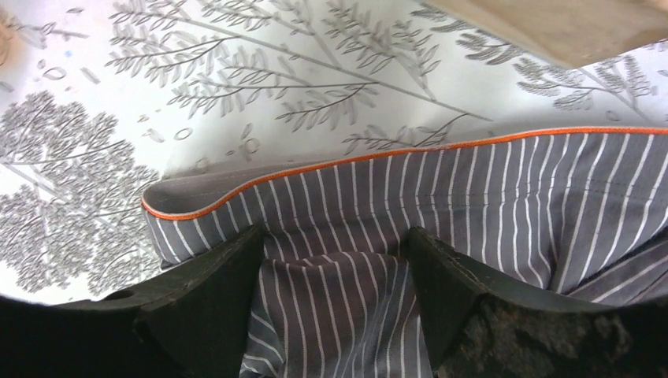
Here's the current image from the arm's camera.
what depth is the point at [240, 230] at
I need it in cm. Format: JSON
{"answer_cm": 14.4}

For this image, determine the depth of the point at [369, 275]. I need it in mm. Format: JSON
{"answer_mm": 142}

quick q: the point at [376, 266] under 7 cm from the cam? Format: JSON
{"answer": false}

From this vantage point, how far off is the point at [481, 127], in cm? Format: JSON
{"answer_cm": 15.0}

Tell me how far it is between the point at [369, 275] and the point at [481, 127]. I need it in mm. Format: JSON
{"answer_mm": 81}

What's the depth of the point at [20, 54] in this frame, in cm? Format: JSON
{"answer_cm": 14.5}

